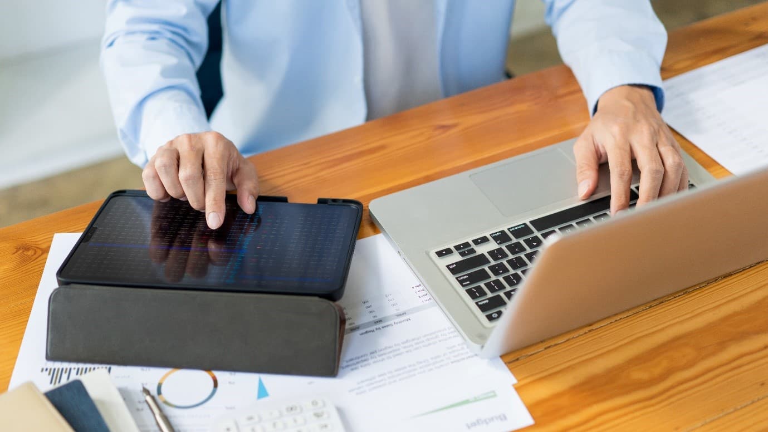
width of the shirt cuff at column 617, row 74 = 3.6 inches
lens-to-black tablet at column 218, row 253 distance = 32.2 inches
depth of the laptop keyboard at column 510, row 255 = 32.2 inches
